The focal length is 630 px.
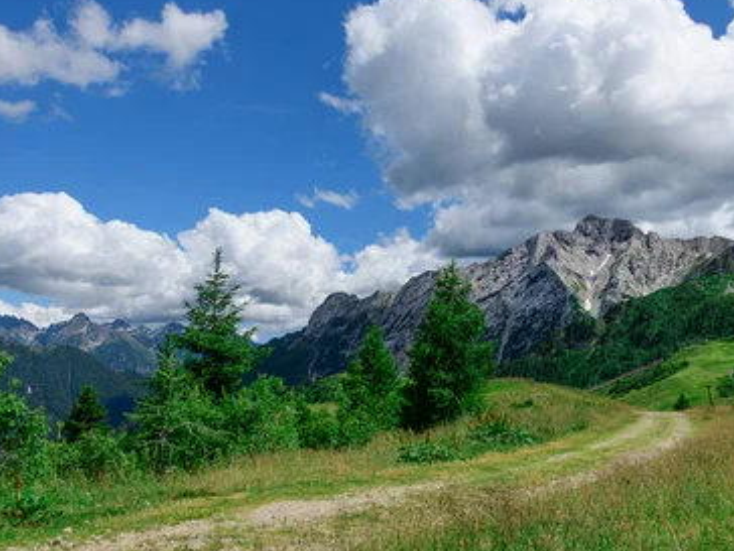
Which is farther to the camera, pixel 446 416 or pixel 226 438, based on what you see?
pixel 446 416

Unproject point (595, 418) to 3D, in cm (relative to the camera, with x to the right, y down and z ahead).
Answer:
(1373, 865, 3601)

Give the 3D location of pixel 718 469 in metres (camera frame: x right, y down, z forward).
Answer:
(7.53, 4.18, 12.53)

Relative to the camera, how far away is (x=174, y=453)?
68.9 feet

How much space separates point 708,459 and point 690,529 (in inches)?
322

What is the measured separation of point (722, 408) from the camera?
5447 cm

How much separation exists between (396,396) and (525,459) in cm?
2234

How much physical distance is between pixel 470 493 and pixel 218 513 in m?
5.32

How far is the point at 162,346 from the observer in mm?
27806

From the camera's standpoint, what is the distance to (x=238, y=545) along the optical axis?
10246mm

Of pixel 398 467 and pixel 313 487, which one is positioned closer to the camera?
pixel 313 487

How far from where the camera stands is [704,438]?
22.5 m

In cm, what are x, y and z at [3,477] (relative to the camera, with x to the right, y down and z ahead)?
(-879, 498, 1707)

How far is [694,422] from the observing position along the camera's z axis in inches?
1566

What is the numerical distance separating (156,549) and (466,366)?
25280 millimetres

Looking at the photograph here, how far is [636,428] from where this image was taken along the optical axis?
1309 inches

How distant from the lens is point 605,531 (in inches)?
307

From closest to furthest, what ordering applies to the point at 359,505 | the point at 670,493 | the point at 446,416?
1. the point at 670,493
2. the point at 359,505
3. the point at 446,416

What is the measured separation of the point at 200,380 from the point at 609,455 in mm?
18680

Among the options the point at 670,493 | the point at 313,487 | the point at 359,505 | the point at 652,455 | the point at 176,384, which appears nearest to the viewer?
the point at 670,493

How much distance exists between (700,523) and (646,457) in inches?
484

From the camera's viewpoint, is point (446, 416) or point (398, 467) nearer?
point (398, 467)

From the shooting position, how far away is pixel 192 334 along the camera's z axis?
102 ft
